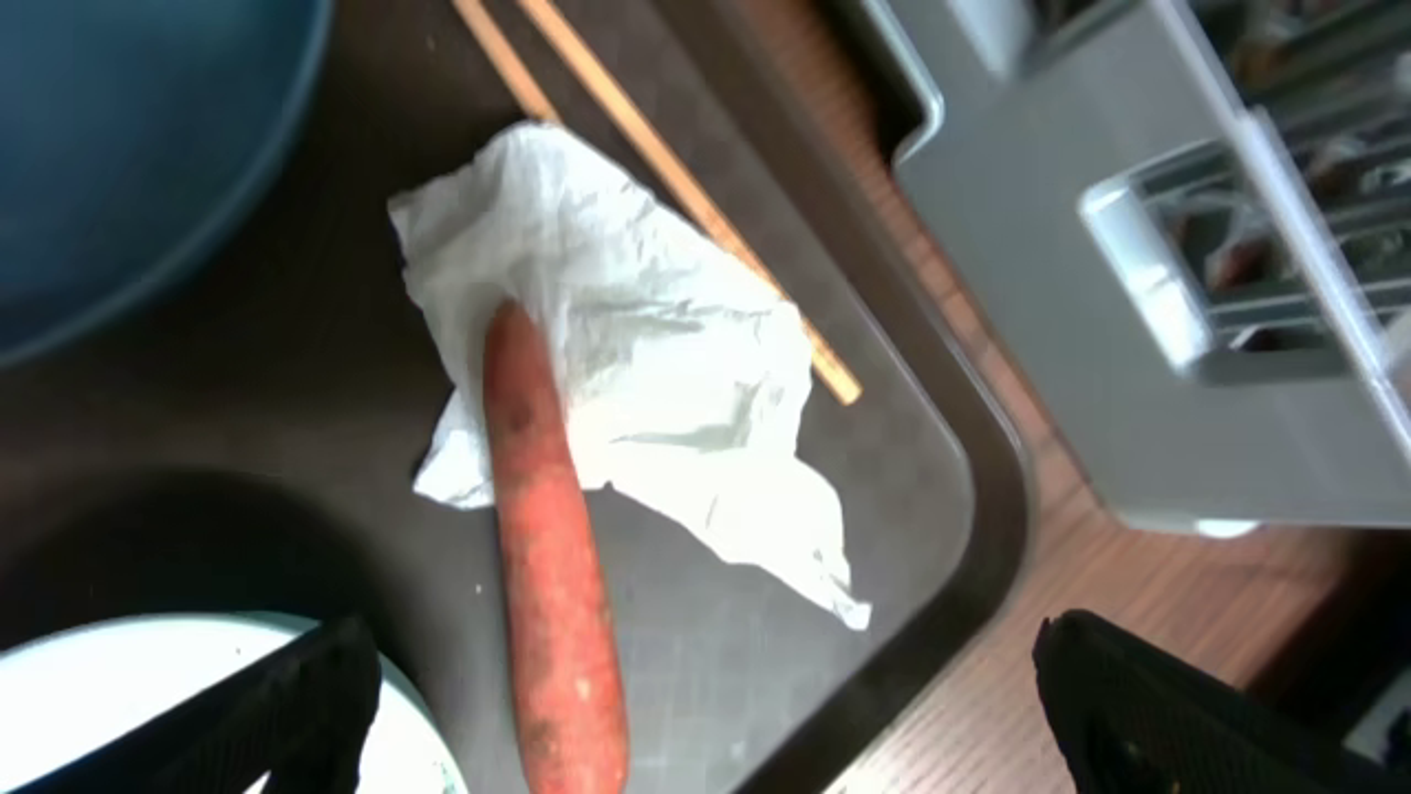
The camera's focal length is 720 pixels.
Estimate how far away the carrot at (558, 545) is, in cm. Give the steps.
Physical size ≈ 2.3 cm
Opposite edges: (501, 552), (593, 542)
Size in pixels = √((593 − 501)² + (552 − 542)²) = 93 px
Distance = focal length × physical size ÷ size in pixels = 720 × 2.3 ÷ 93 = 17.8 cm
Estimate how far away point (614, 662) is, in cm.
18.5
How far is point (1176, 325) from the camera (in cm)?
19.3
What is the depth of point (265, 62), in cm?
18.3
